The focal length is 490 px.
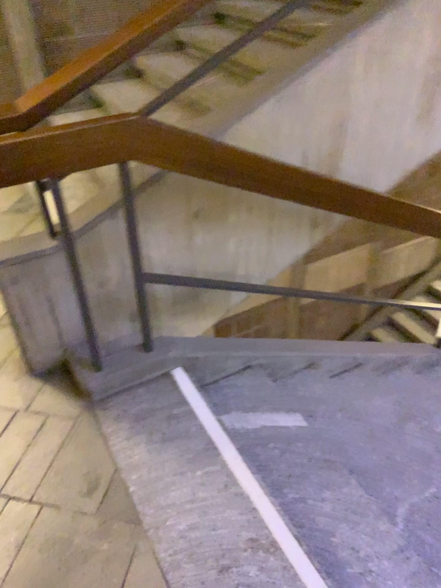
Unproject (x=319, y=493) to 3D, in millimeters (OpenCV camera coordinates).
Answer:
(324, 670, 1598)

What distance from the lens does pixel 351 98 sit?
1867 mm

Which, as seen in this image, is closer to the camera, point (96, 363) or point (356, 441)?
point (96, 363)

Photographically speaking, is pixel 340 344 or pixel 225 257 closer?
pixel 225 257

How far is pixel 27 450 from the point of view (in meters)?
1.58

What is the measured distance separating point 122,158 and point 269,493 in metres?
1.13

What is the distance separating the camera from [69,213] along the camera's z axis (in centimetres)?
172

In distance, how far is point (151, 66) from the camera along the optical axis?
10.6ft

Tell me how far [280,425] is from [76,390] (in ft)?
2.49

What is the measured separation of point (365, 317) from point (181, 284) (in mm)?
1105

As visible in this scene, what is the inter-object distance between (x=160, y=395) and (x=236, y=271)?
0.61 meters

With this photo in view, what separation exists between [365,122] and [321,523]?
58.6 inches

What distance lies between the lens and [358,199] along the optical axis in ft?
6.38

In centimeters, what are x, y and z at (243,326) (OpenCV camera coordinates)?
(11, 17, 218)

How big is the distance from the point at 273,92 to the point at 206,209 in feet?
1.55

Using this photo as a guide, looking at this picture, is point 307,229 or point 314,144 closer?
point 314,144

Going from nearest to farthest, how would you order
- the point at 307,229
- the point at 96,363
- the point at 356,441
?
the point at 96,363, the point at 356,441, the point at 307,229

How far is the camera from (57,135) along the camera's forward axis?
1.27 meters

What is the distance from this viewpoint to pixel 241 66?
288cm

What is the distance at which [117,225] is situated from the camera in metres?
1.67

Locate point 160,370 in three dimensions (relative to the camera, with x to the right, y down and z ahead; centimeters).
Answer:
(-22, 31, 183)

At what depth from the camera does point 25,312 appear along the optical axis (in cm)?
168

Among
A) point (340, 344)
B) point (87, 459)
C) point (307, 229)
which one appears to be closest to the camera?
point (87, 459)
